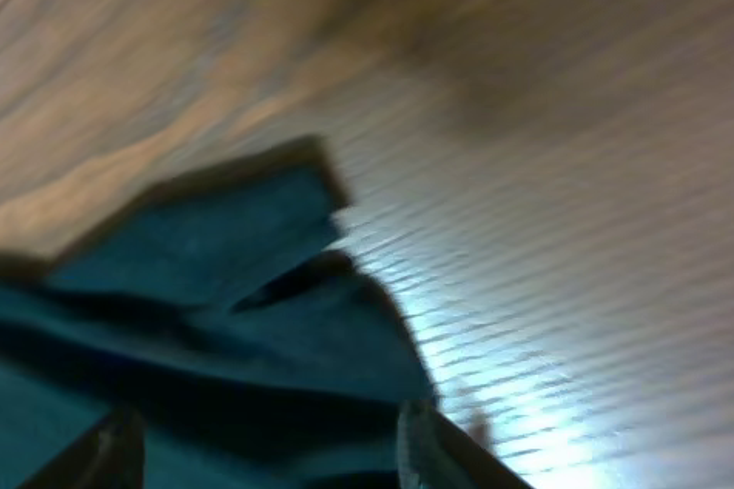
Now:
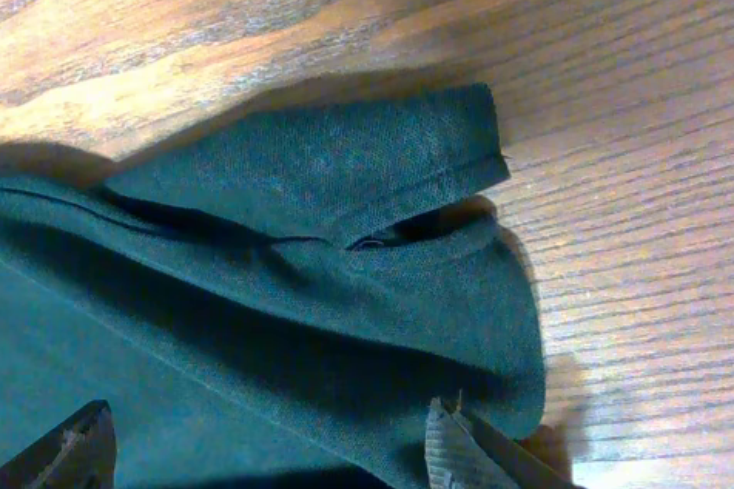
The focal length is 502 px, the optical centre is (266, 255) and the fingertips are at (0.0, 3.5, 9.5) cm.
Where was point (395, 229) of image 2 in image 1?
[267, 289]
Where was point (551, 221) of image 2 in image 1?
[405, 263]
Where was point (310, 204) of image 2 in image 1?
[195, 277]
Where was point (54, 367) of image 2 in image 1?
[33, 438]
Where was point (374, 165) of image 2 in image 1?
[234, 240]
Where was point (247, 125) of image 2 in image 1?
[136, 219]
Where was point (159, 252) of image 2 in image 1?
[92, 332]
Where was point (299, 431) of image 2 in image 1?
[227, 477]
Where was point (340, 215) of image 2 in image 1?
[219, 283]
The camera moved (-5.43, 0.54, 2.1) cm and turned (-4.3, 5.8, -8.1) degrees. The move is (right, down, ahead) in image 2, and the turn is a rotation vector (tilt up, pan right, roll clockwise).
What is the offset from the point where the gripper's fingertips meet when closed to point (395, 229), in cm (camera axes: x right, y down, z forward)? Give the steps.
In image 1: (267, 289)
Lens distortion: small
Corrected for the turn = (267, 289) rotated by (4.3, -5.8, 8.1) degrees = (214, 248)
Parallax in x = 214 - 395 = -181 px
Pixels from centre = 214 - 266 = -52 px
Depth = (focal length · move right - pixels from centre · move ahead) / parallax = (502 · (-5.43) - (-52) · 2.1) / (-181) = (-2725.86 - (-109.2)) / (-181) = -2616.66 / (-181) = 14.5 cm
Right of the camera = (x - centre x) · depth / focal length = (395 - 266) · 14.5 / 502 = 3.7 cm
Down from the camera = (y - centre y) · depth / focal length = (229 - 255) · 14.5 / 502 = -0.8 cm
From the fingertips = (right, down, depth) - fingertips = (3.7, -0.8, 14.5) - (0.0, 3.5, 9.5) = (3.7, -4.3, 5.0) cm
Between the fingers? no
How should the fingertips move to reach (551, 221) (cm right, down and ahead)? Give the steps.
In image 1: (405, 263)
Lens distortion: small
Corrected for the turn = (405, 263) rotated by (4.3, -5.8, 8.1) degrees = (352, 241)
Parallax in x = 352 - 551 = -199 px
Pixels from centre = 352 - 266 = 86 px
Depth = (focal length · move right - pixels from centre · move ahead) / parallax = (502 · (-5.43) - 86 · 2.1) / (-199) = (-2725.86 - 180.6) / (-199) = -2906.46 / (-199) = 14.6 cm
Right of the camera = (x - centre x) · depth / focal length = (551 - 266) · 14.6 / 502 = 8.3 cm
Down from the camera = (y - centre y) · depth / focal length = (221 - 255) · 14.6 / 502 = -1.0 cm
From the fingertips = (right, down, depth) - fingertips = (8.3, -1.0, 14.6) - (0.0, 3.5, 9.5) = (8.3, -4.5, 5.1) cm
Between the fingers? no
